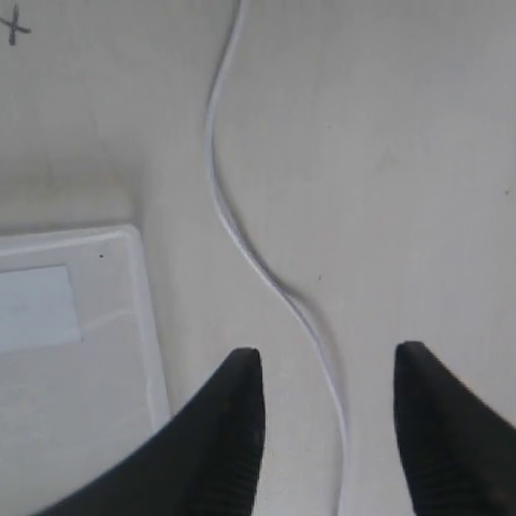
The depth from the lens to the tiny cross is fifteen centimetres.
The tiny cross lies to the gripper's left.
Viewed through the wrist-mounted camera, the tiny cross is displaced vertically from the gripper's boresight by eight centimetres up.
